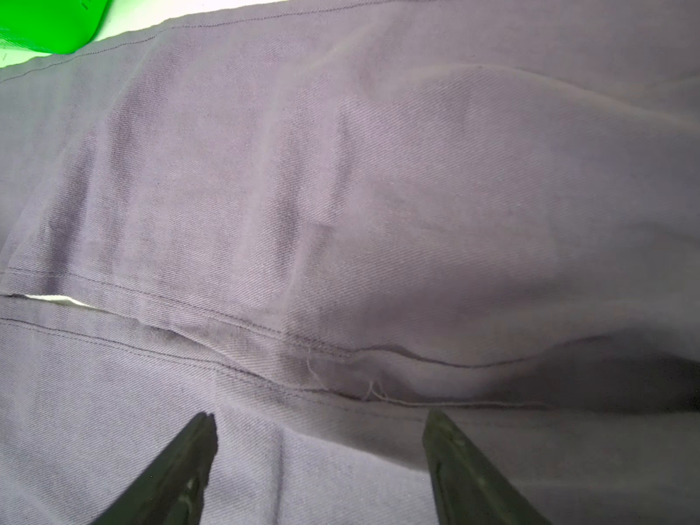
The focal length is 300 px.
Along the direction of approach, how far does the trousers at (310, 181) lie ahead of the tips?
A. 11.1 cm
B. 5.3 cm
C. 23.2 cm
Answer: A. 11.1 cm
Give the lateral move that would center the gripper on the trousers at (310, 181). I need it in centimeters.
Answer: 0.6 cm to the left.
Measure how far the trousers at (310, 181) sits above or below the gripper's centerline in the wrist view.
A. 4.9 cm up
B. 4.9 cm down
Answer: A. 4.9 cm up
